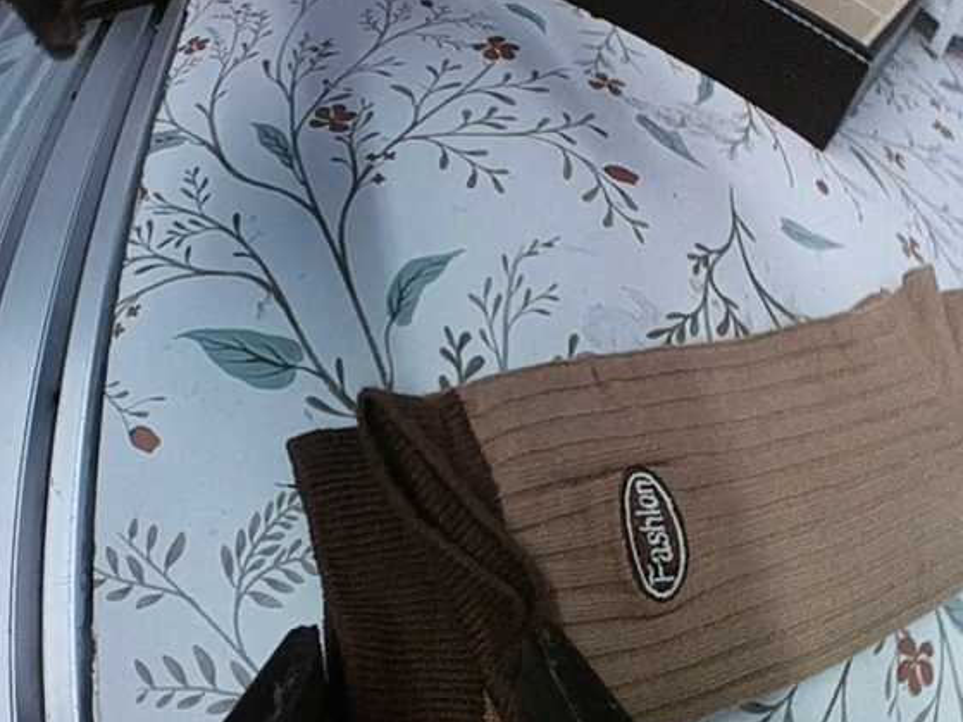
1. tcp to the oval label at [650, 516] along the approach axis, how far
Roughly 2.1 centimeters ahead of the tips.
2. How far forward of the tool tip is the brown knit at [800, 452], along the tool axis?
3.1 centimeters along the approach axis.
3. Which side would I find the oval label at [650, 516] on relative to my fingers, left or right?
Right, I think.
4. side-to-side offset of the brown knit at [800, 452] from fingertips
8.8 centimeters right to line up with the brown knit at [800, 452].
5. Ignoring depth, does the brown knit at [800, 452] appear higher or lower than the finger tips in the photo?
In the photo, the brown knit at [800, 452] appears higher than the finger tips.
